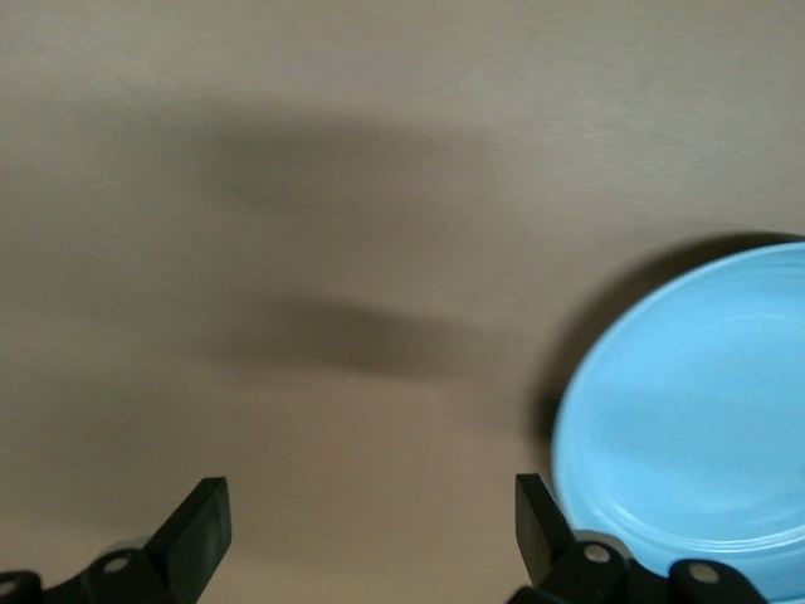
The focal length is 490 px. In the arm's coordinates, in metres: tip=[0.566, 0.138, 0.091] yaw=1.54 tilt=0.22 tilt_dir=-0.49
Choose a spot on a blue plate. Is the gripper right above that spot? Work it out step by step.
Blue plate: at (681, 433)
Spot straight below the gripper: (400, 363)
Gap right in the image: about 0.145 m
Gap up in the image: about -0.035 m
Image right, in the arm's axes = (cos(yaw), sin(yaw)) = (cos(1.54), sin(1.54)) = (0.031, 1.000)
Image up, in the arm's axes = (-sin(yaw), cos(yaw)) = (-1.000, 0.031)
Move = gap right * image right + gap up * image up = 0.145 * (0.031, 1.000) + (-0.035) * (-1.000, 0.031) = (0.039, 0.144) m
Target = tip + move = (0.566, 0.138) + (0.039, 0.144) = (0.605, 0.282) m
Distance to move = sqrt(0.039^2 + 0.144^2) = 0.149 m
Lined up (within 0.02 m)? 0.149 >= 0.02, so no
